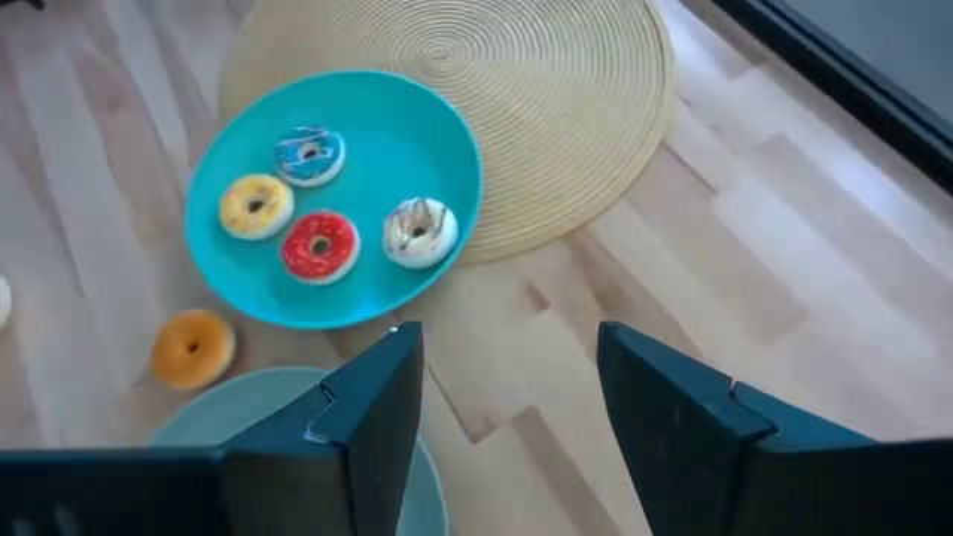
> Relative to the red donut at <322, 243>, is a leftward gripper move in the camera view a move toward or away from it?
Toward.
> If something struck the red donut at <322, 243> on its right as seen in the photo, would the red donut at <322, 243> move toward the middle or the edge of the frame?
The edge.
